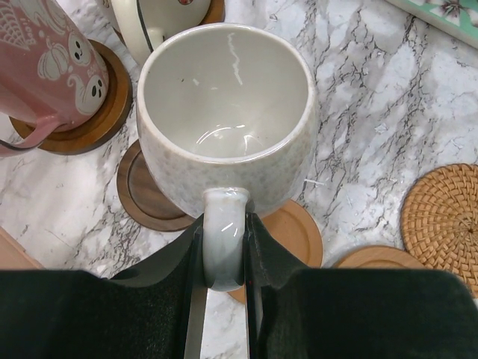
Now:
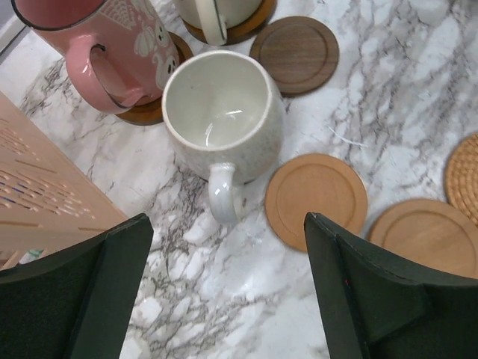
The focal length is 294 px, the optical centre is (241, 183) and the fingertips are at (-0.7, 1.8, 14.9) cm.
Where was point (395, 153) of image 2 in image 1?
[351, 192]
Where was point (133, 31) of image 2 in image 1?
[33, 51]
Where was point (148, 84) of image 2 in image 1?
[66, 110]
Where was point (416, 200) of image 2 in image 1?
[373, 247]
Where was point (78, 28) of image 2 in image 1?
out of view
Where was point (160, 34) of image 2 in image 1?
[76, 51]
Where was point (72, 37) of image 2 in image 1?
out of view
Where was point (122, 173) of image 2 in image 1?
[38, 214]
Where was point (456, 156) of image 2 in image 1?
[413, 197]
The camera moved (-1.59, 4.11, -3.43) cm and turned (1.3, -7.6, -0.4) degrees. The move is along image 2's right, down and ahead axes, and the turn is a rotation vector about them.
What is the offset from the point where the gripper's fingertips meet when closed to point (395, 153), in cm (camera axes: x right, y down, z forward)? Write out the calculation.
Same point in image 1: (351, 192)
Lens distortion: small
Corrected for the turn = (351, 192) rotated by (-1.3, 7.6, 0.4) degrees = (398, 200)
Disparity in y = 200 − 153 = 47 px
Pixels from centre = 200 − 183 = 17 px
Depth = (focal length × move down − pixels from centre × move ahead) ÷ disparity = (294 × 4.11 − 17 × (-3.43)) ÷ 47 = (1208.34 − (-58.31)) ÷ 47 = 1266.65 ÷ 47 = 27.0 cm
Right of the camera ≈ 14.3 cm
Down from the camera ≈ -2.8 cm
Offset = (right, down, depth) − fingertips = (14.3, -2.8, 27.0) − (-0.7, 1.8, 14.9) = (15.0, -4.6, 12.1) cm
Is that point where the fingertips would close? no
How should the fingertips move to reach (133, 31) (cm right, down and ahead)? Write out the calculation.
Same point in image 1: (33, 51)
Lens distortion: small
Corrected for the turn = (33, 51) rotated by (-1.3, 7.6, 0.4) degrees = (89, 68)
Disparity in x = 89 − 133 = -44 px
Pixels from centre = 89 − 241 = -152 px
Depth = (focal length × move right − pixels from centre × move ahead) ÷ disparity = (294 × (-1.59) − (-152) × (-3.43)) ÷ (-44) = (-467.46 − 521.36) ÷ (-44) = -988.82 ÷ (-44) = 22.5 cm
Right of the camera ≈ -8.4 cm
Down from the camera ≈ -11.7 cm
Offset = (right, down, depth) − fingertips = (-8.4, -11.7, 22.5) − (-0.7, 1.8, 14.9) = (-7.7, -13.5, 7.6) cm
Is that point where the fingertips would close? no
